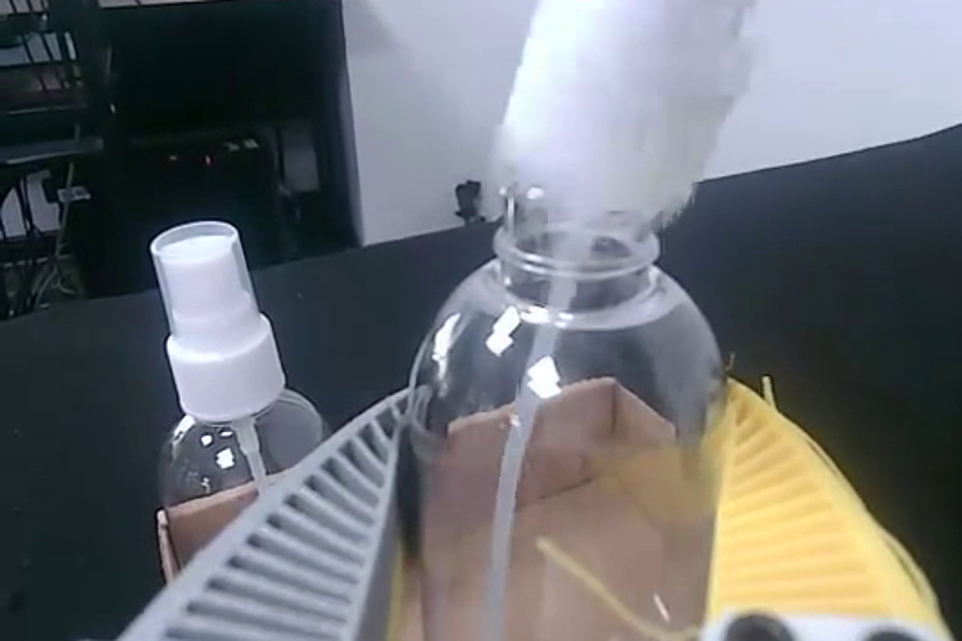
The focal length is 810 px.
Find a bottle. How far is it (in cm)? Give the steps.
Pixel: (566, 398)
Edge pixels: (402, 444), (721, 444)
Size in the image = 721 - 402 = 319 px
Real size ≈ 4.2 cm
Depth = focal length · real size / size in the image = 810 · 4.2 / 319 = 10.7 cm
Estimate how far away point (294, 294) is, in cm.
48.3
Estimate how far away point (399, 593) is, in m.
0.10
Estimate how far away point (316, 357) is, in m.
0.42
